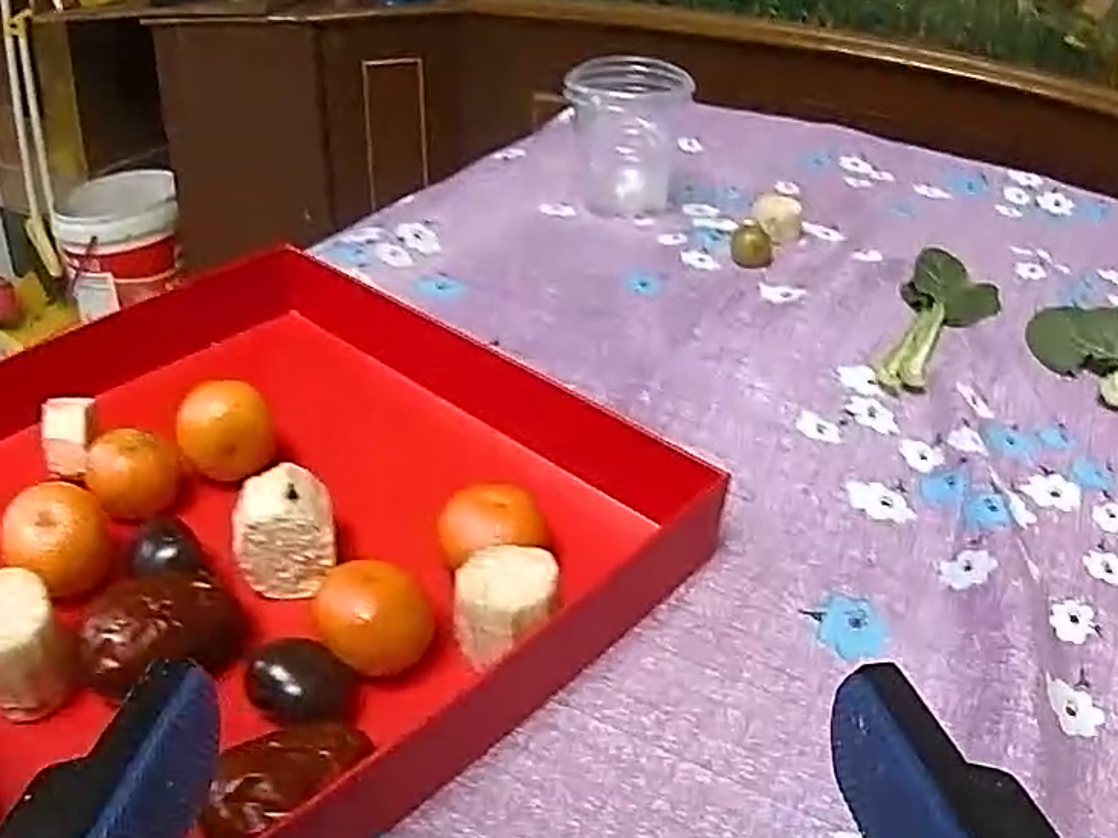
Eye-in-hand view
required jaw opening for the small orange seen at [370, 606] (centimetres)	3
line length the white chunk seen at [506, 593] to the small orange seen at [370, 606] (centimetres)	4
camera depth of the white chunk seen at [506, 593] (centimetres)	25
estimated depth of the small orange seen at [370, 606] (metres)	0.25
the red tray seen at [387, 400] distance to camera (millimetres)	374
